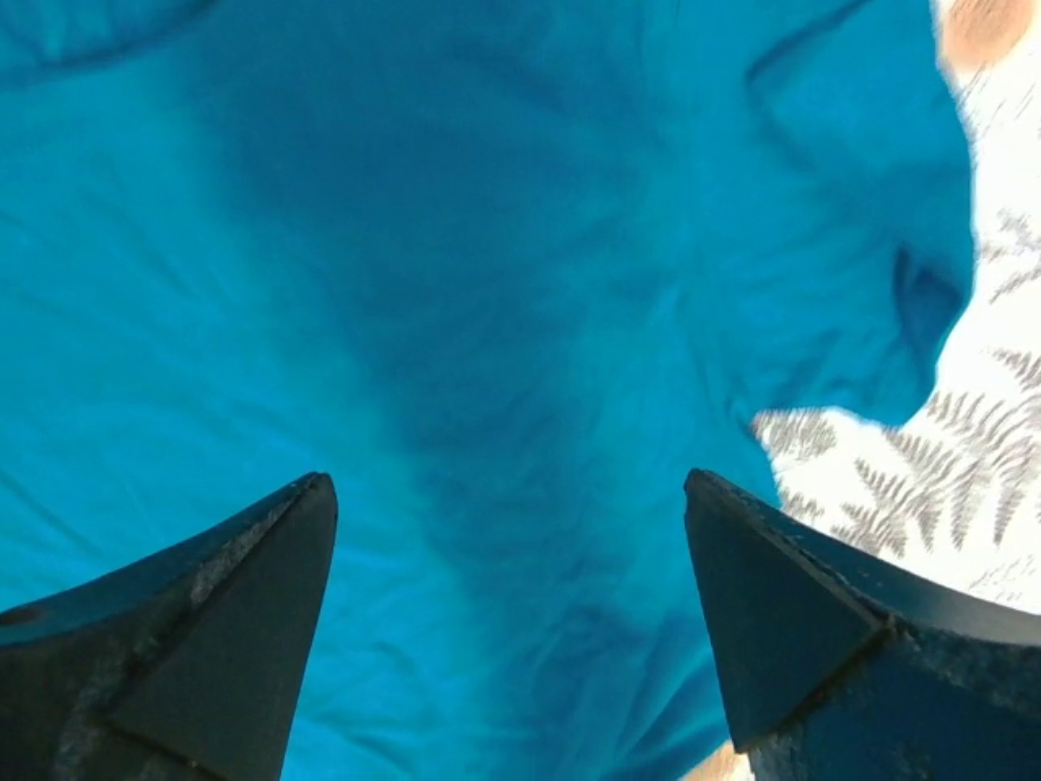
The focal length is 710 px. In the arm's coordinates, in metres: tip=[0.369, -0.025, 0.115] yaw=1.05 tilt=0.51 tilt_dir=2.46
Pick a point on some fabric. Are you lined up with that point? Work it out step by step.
Fabric: pixel (441, 251)
Spot straight below the gripper: (484, 337)
Offset right in the picture: about -0.014 m
Offset up in the picture: about 0.031 m
Picture right, in the arm's axes = (cos(yaw), sin(yaw)) = (cos(1.05), sin(1.05)) = (0.498, 0.867)
Picture up, in the arm's axes = (-sin(yaw), cos(yaw)) = (-0.867, 0.498)
Move = offset right * picture right + offset up * picture up = -0.014 * (0.498, 0.867) + 0.031 * (-0.867, 0.498) = (-0.034, 0.003) m
Goal = tip + move = (0.369, -0.025) + (-0.034, 0.003) = (0.335, -0.022) m
Length of the move = sqrt((-0.034)^2 + 0.003^2) = 0.034 m
Lined up (within 0.02 m)? 0.034 >= 0.02, so no
